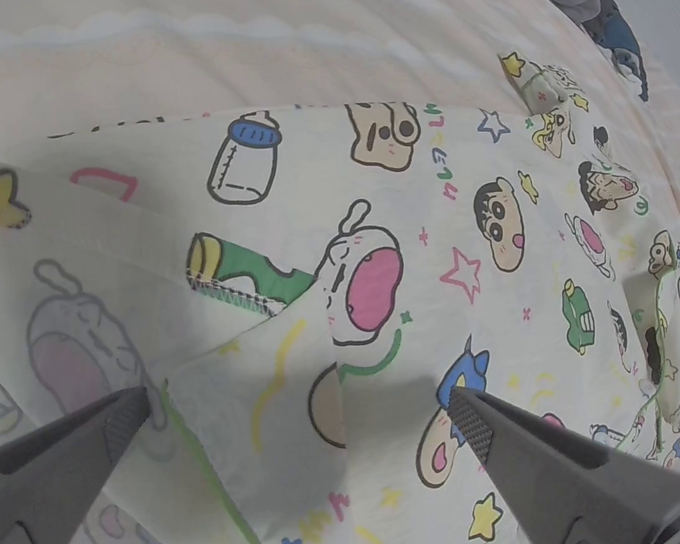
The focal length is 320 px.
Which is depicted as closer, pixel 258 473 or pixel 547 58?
pixel 258 473

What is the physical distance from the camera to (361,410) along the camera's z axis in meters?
0.105

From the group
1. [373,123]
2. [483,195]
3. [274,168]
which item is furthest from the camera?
[483,195]

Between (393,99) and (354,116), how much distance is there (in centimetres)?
3.5

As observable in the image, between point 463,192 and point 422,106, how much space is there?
48 millimetres

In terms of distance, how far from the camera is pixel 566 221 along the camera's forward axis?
0.644ft

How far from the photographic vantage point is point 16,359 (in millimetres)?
64

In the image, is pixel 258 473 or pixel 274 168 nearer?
pixel 258 473

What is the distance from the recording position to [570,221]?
0.199 meters

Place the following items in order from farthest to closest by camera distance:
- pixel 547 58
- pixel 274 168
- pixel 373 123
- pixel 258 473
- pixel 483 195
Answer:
pixel 547 58
pixel 483 195
pixel 373 123
pixel 274 168
pixel 258 473

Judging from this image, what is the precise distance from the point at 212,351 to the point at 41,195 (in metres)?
0.076

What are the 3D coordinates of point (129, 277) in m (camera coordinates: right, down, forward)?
(-0.063, 0.003, 0.084)

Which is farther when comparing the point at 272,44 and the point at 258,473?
the point at 272,44

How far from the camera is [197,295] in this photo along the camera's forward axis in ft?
0.300

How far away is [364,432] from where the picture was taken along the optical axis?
104mm

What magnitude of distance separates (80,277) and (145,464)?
0.059 m

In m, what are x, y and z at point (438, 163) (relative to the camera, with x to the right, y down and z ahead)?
(0.048, -0.051, 0.145)

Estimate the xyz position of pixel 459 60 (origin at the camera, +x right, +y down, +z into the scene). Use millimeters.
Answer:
(88, -144, 189)

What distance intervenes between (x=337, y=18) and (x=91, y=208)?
0.163m

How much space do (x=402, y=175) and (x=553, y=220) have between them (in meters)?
0.124

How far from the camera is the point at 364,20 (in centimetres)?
15.8

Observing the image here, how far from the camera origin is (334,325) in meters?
0.108

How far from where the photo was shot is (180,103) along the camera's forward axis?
0.337 ft
